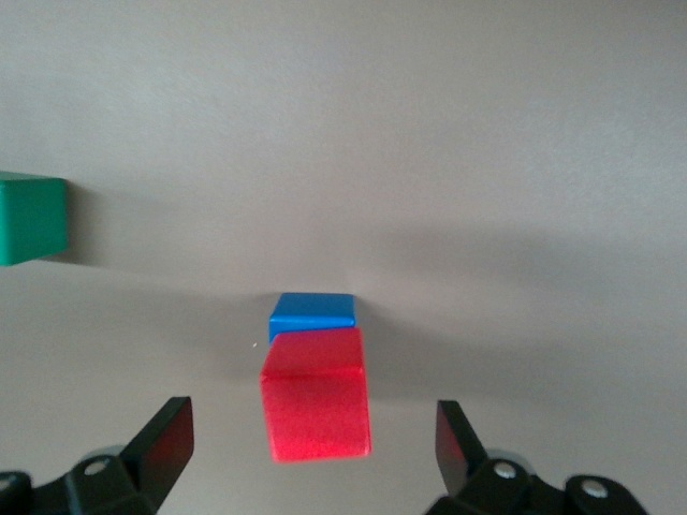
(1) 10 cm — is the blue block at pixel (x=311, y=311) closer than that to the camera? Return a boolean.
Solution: false
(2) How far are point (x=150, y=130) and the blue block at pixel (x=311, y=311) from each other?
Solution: 15.1 cm
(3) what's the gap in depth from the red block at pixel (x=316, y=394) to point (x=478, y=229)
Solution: 7.8 cm
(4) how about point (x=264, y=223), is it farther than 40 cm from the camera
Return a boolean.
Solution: false
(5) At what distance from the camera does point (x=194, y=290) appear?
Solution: 27.7 cm
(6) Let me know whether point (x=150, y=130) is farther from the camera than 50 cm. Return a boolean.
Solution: false
